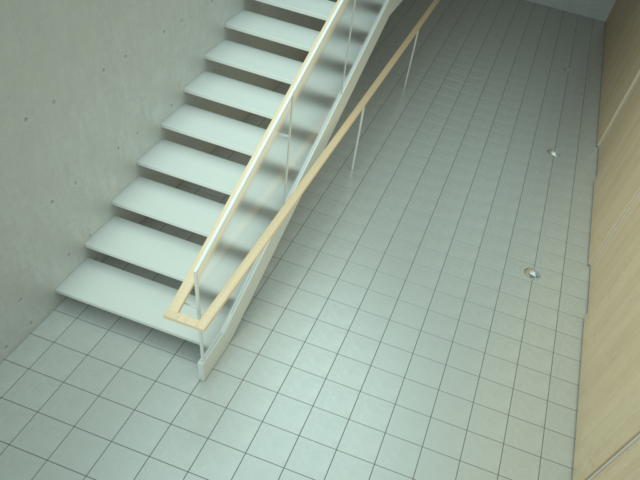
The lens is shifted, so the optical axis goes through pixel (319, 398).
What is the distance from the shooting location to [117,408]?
4232mm

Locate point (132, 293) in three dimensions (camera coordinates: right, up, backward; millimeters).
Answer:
(-1682, 945, -4756)

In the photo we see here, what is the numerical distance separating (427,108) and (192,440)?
6.58 metres

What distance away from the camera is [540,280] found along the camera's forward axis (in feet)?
19.2

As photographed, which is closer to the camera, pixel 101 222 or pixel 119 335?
pixel 119 335

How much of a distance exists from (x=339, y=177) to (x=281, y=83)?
96.9 inches

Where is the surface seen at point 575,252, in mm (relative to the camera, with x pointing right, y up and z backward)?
(3012, 1732, -6265)

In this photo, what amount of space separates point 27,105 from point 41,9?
2.00 feet

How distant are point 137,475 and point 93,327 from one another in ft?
5.16

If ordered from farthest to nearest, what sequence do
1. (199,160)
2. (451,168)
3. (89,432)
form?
(451,168)
(199,160)
(89,432)

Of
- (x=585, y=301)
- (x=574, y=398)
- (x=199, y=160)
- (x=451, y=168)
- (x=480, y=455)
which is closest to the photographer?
(x=480, y=455)

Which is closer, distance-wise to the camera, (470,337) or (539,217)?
(470,337)

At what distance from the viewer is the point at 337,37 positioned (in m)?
4.70

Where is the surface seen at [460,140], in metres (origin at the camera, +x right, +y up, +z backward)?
(2.00, 3.66, -7.52)

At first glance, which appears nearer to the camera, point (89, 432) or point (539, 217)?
point (89, 432)

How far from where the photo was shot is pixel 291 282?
5353 millimetres

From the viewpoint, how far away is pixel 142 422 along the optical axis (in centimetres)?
418

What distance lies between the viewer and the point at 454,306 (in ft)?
17.9

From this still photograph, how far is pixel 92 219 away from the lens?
15.8 feet

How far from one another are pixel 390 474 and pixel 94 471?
223 centimetres

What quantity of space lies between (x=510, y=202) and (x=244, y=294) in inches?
158

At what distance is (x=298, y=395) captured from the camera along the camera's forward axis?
4.53 meters

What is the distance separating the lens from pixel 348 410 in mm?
4505
